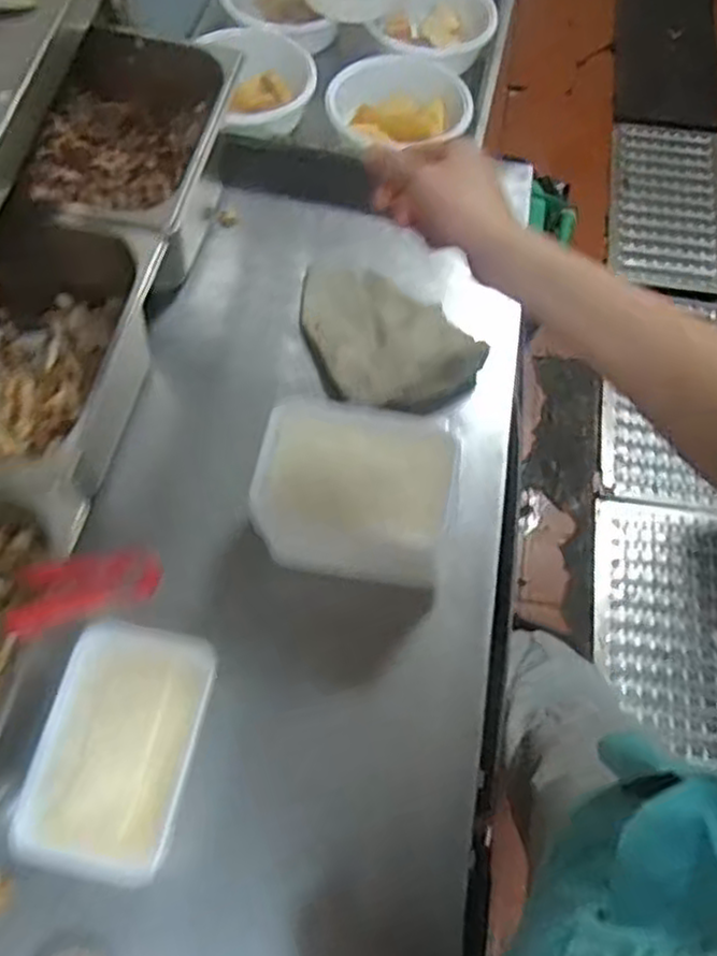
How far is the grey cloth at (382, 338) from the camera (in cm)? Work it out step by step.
Endpoints: (306, 345), (488, 345)
Actual span ≈ 19.2 cm
Span in pixels = 488 - 306 = 182 px
Focal length ≈ 780 px
Distance = focal length × actual span / span in pixels = 780 × 19.2 / 182 = 82.3 cm
